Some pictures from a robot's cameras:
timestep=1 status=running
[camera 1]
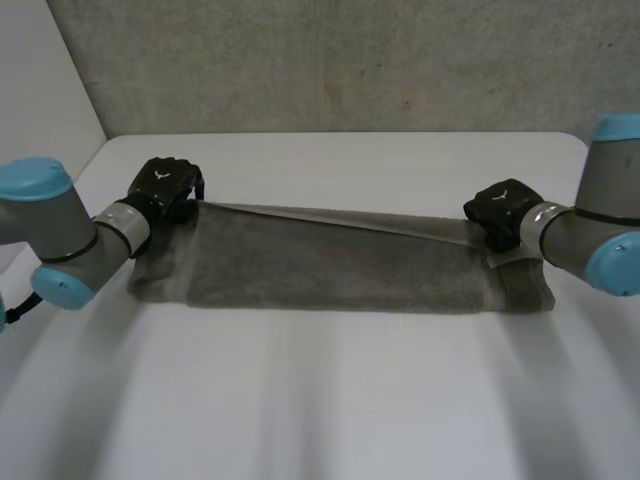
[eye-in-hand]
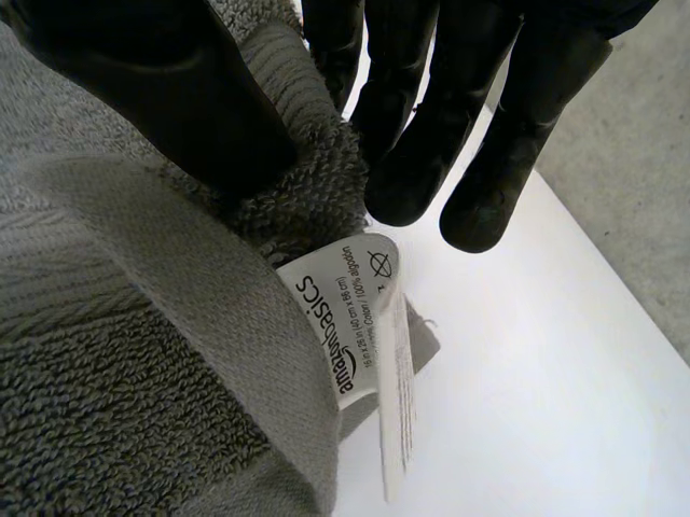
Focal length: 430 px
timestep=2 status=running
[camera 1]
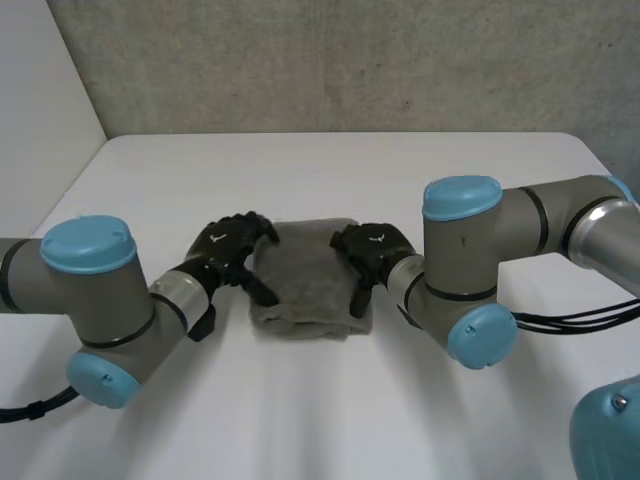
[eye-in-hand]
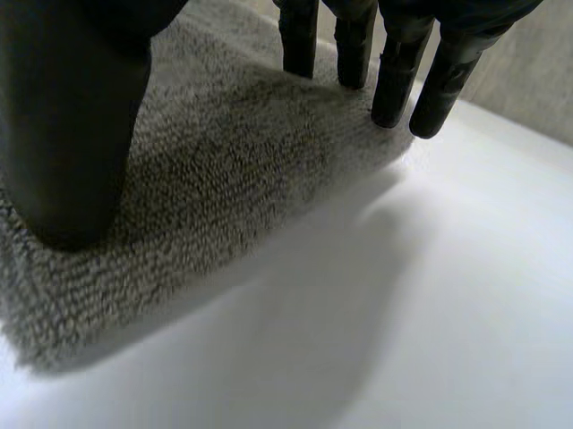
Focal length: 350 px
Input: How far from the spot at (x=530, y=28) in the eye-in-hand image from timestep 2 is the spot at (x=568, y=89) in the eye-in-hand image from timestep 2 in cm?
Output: 9.8
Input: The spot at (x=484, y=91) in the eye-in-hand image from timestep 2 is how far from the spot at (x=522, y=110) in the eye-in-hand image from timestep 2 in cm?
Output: 5.9
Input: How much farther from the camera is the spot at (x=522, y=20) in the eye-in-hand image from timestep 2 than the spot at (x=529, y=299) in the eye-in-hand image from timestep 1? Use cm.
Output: 9.6
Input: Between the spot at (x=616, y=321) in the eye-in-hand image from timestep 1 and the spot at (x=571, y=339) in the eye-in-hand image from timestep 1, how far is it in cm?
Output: 9.2
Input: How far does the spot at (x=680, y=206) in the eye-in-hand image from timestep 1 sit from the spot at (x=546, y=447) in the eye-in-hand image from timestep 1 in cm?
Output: 30.9
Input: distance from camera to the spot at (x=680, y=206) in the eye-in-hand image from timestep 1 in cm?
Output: 44.1
